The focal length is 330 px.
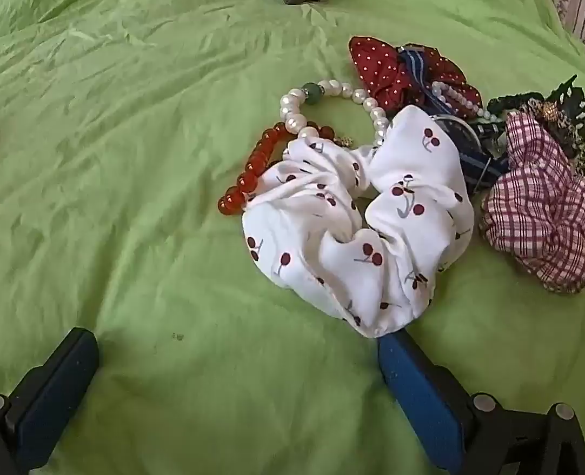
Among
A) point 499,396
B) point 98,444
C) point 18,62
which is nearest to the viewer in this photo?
point 98,444

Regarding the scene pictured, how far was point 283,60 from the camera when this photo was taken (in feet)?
0.644

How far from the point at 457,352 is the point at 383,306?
3.9cm

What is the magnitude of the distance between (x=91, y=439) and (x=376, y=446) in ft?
0.272

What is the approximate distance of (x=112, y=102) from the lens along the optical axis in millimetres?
152

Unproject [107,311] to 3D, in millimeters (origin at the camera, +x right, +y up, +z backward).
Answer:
(-60, -25, -94)

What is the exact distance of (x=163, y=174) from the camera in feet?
0.426

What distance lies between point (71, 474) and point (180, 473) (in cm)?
3.3

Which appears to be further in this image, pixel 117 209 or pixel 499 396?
pixel 117 209

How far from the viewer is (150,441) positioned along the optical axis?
0.240 ft

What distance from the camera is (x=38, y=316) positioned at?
3.40 inches

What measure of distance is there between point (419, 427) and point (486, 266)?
0.085 meters

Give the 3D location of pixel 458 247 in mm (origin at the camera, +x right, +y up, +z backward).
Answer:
(61, -4, -110)

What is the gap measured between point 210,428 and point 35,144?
157 mm

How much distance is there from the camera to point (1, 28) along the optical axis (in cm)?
21.9

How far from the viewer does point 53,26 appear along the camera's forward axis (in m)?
0.219

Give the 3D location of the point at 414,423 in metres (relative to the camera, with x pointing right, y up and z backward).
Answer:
(0.036, -0.052, -0.079)

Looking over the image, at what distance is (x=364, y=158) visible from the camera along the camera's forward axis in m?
0.124

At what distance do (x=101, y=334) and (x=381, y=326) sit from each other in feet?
0.290

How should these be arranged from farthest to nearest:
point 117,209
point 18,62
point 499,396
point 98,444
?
point 18,62 > point 117,209 > point 499,396 > point 98,444

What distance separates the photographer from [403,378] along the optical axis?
0.288 feet

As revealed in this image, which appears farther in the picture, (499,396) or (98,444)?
(499,396)
